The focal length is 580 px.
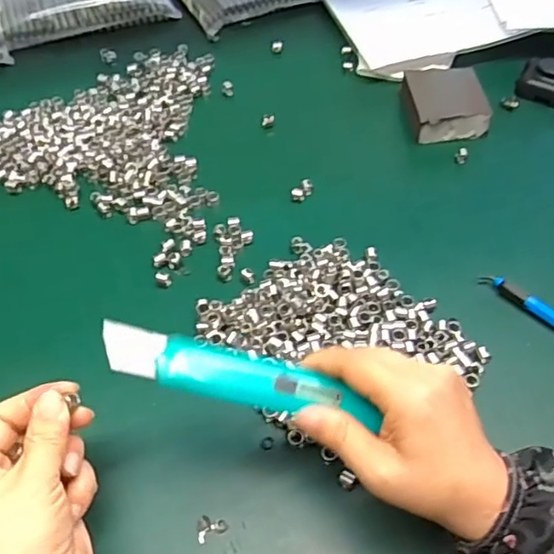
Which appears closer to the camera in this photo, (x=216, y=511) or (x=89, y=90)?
(x=216, y=511)

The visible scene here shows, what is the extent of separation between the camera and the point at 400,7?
691 mm

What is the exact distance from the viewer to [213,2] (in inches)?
27.14

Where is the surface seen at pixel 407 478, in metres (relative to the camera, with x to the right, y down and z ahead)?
(0.062, 0.096, 0.262)

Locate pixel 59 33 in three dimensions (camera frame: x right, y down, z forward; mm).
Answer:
(-228, -254, 668)

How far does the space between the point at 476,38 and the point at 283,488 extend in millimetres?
520

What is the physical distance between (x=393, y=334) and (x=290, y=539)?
158 mm

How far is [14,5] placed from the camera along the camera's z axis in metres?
0.686

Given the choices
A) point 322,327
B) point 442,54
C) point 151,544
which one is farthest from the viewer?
point 442,54

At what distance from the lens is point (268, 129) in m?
0.575

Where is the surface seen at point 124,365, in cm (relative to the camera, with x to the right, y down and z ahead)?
(-7.7, 4.6, 29.8)

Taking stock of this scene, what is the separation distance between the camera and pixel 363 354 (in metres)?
0.288

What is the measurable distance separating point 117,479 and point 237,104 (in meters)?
0.384

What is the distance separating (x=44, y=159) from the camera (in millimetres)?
537

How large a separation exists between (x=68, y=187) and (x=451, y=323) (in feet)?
1.109

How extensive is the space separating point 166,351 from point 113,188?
25.2cm

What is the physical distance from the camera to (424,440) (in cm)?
25.9

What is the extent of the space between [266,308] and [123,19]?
0.433m

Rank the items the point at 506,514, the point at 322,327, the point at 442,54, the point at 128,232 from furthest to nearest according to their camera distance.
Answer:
1. the point at 442,54
2. the point at 128,232
3. the point at 322,327
4. the point at 506,514

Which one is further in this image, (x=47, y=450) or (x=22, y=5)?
(x=22, y=5)

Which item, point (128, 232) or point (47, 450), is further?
point (128, 232)

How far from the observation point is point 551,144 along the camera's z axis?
0.559m

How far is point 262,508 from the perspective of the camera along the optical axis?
337mm
